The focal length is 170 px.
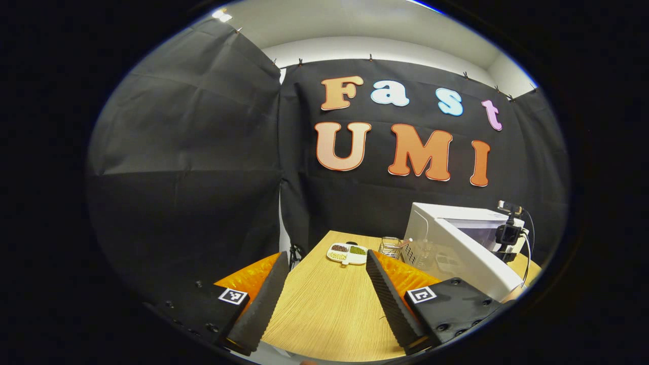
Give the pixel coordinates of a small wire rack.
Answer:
[391,246]

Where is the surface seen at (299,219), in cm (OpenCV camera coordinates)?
(-16.4, 27.1, 108.7)

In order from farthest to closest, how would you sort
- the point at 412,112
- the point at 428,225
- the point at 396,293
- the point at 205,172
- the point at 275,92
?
1. the point at 275,92
2. the point at 412,112
3. the point at 205,172
4. the point at 428,225
5. the point at 396,293

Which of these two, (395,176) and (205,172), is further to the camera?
(395,176)

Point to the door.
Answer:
(481, 235)

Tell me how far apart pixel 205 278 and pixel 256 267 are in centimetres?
69.6

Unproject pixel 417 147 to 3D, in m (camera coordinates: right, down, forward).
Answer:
(0.512, -0.235, 0.757)

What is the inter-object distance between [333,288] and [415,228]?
35.5cm

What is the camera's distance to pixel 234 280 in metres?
0.08

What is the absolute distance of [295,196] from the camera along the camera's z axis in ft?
3.49

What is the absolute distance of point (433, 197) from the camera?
2.438 feet

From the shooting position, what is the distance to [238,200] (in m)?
0.67

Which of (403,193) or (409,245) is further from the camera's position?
(403,193)

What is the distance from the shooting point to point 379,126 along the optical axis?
82.5 centimetres

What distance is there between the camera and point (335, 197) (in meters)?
0.95

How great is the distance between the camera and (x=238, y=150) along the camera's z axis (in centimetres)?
66.4

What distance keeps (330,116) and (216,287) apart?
3.350 ft

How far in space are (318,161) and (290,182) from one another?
240mm

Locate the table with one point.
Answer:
(324,309)

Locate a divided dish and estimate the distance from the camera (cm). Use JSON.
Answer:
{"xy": [347, 252], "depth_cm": 59.2}

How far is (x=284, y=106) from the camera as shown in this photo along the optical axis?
99.4 centimetres
